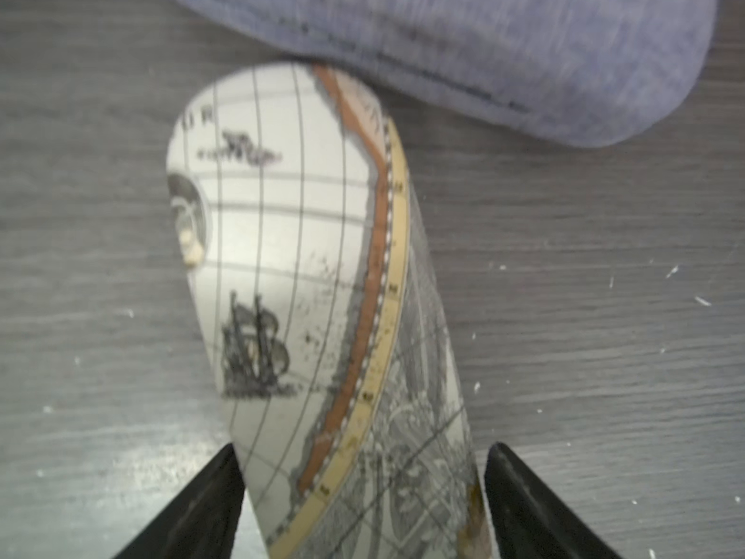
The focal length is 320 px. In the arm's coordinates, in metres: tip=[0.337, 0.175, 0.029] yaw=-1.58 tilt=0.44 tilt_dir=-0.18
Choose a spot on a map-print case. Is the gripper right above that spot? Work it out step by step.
Map-print case: pixel (286, 264)
Going straight down, the gripper lands at: (373, 458)
Error right in the image ≈ -0.020 m
Error up in the image ≈ 0.053 m
Image right, in the arm's axes = (cos(yaw), sin(yaw)) = (cos(-1.58), sin(-1.58)) = (-0.009, -1.000)
Image up, in the arm's axes = (-sin(yaw), cos(yaw)) = (1.000, -0.009)
Move = error right × image right + error up × image up = -0.020 × (-0.009, -1.000) + 0.053 × (1.000, -0.009) = (0.053, 0.020) m
New position = tip + move = (0.337, 0.175) + (0.053, 0.020) = (0.390, 0.195) m
Length of the move = √(0.053² + 0.020²) = 0.057 m
Lined up (within 0.02 m)? 0.057 ≥ 0.02, so no
